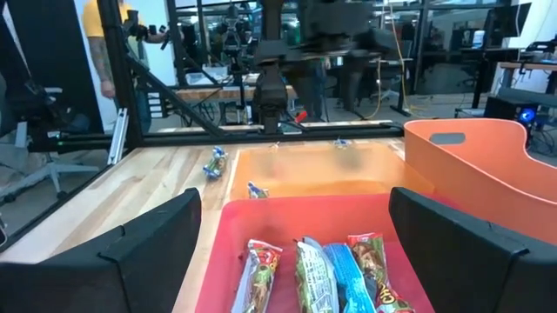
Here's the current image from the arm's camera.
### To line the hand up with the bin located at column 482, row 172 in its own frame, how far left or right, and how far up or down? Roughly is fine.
Shift 178 millimetres right and 49 millimetres down.

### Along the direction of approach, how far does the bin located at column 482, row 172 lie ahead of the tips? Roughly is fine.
Roughly 142 millimetres.

